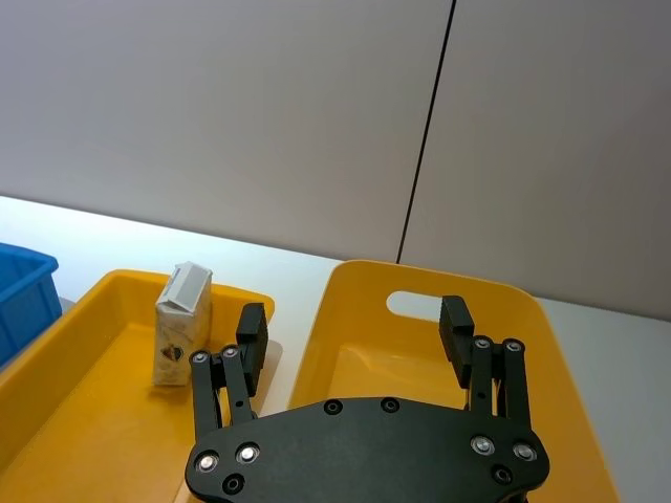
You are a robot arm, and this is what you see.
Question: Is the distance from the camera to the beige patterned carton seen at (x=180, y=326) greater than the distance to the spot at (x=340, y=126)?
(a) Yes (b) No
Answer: b

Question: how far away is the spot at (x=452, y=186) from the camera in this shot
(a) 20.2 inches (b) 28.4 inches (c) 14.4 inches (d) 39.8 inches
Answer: a

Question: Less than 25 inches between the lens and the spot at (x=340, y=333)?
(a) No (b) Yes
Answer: b

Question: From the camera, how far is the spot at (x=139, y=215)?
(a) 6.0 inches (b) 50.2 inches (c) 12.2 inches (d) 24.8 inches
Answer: d

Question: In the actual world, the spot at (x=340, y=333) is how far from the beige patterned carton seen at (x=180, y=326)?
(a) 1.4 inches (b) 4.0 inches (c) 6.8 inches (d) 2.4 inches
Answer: c

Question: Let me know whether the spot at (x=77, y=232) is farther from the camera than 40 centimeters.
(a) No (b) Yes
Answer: b

